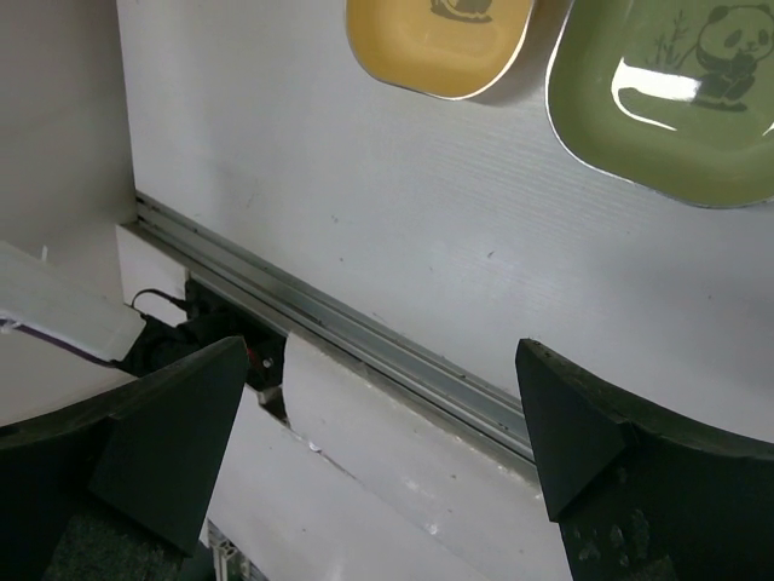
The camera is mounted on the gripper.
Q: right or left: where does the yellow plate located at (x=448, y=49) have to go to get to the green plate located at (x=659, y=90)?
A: right
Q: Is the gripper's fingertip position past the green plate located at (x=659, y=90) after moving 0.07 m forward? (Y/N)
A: N
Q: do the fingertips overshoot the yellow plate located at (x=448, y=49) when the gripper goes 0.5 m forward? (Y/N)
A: Y
